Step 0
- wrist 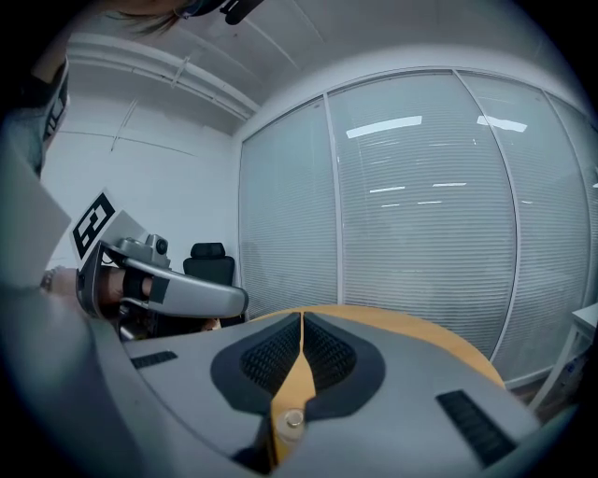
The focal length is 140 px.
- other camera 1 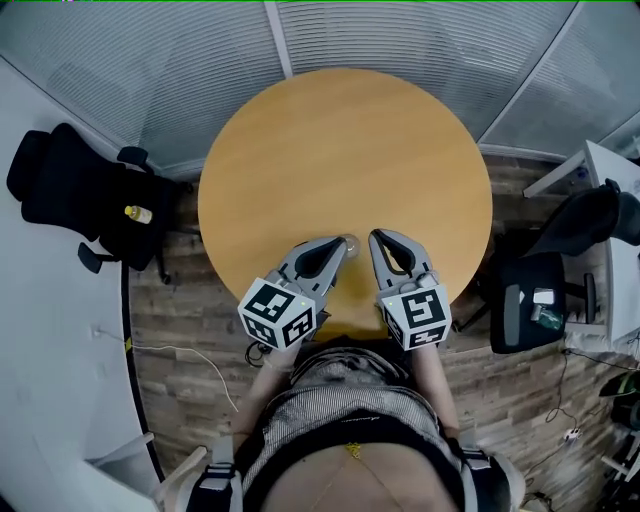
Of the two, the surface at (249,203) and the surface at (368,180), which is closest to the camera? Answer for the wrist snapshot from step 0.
The surface at (368,180)
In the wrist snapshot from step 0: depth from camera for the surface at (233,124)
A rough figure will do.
61 inches
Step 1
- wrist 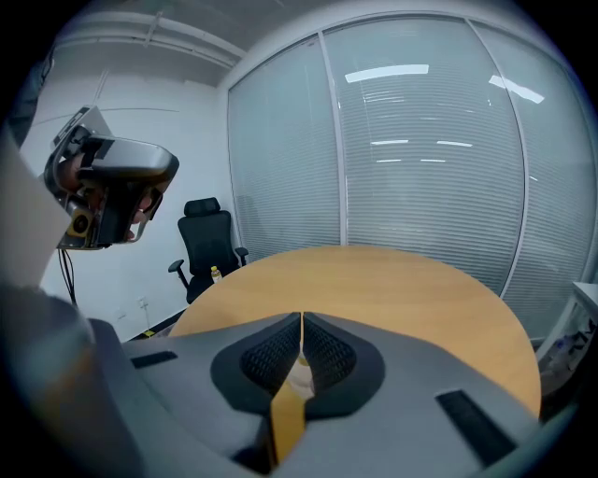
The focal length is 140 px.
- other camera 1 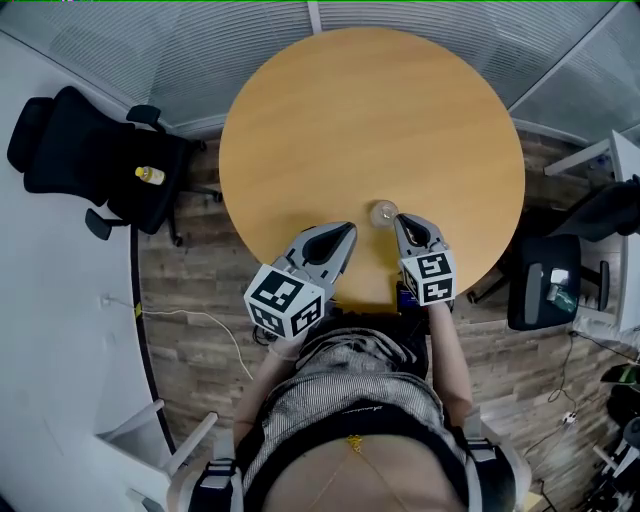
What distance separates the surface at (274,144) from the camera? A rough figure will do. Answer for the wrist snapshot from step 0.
44 inches
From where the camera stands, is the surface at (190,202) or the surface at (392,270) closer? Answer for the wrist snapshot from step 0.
The surface at (392,270)
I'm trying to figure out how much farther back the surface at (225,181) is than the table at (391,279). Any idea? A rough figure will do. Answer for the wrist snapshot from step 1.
34 inches
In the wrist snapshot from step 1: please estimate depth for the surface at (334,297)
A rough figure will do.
15 inches
